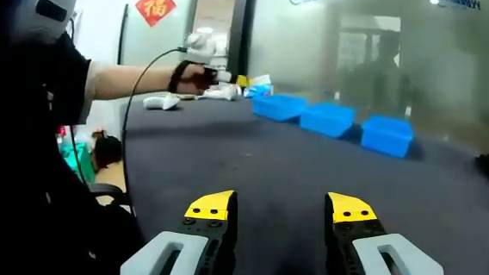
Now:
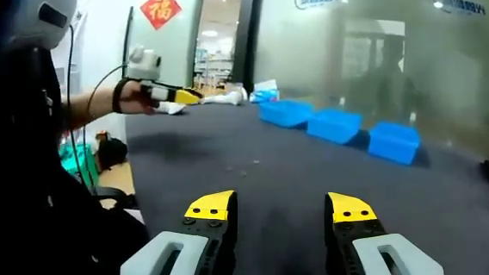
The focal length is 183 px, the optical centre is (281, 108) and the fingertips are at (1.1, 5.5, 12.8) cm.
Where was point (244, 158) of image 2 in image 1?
[238, 152]
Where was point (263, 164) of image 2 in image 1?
[257, 158]
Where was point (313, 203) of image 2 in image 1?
[310, 199]
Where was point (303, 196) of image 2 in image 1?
[299, 191]
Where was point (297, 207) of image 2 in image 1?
[293, 201]
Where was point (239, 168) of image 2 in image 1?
[232, 161]
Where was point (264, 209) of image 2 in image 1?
[262, 204]
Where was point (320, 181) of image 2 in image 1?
[315, 176]
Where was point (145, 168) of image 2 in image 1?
[143, 164]
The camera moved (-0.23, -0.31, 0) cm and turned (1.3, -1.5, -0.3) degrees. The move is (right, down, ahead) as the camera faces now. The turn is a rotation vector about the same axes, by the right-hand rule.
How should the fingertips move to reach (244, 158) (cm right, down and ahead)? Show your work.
Match in image 1: (238, 152)
Lens distortion: small
With the camera's turn undone = (238, 152) rotated by (-1.3, 1.5, 0.3) degrees = (243, 156)
Parallax in y = 156 - 158 = -2 px, too small to triangulate
Depth: about 31.9 cm
Right of the camera: about -6.7 cm
Down from the camera: about 8.9 cm
Offset = (right, down, depth) - fingertips = (-6.7, 8.9, 31.9) - (1.1, 5.5, 12.8) = (-7.8, 3.4, 19.1) cm
Between the fingers? no
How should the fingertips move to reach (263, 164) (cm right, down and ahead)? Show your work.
Match in image 1: (257, 158)
Lens distortion: small
With the camera's turn undone = (257, 158) rotated by (-1.3, 1.5, 0.3) degrees = (261, 162)
Parallax in x = 261 - 263 = -2 px, too small to triangulate
Depth: about 30.4 cm
Right of the camera: about -3.1 cm
Down from the camera: about 9.5 cm
Offset = (right, down, depth) - fingertips = (-3.1, 9.5, 30.4) - (1.1, 5.5, 12.8) = (-4.2, 4.0, 17.6) cm
Between the fingers? no
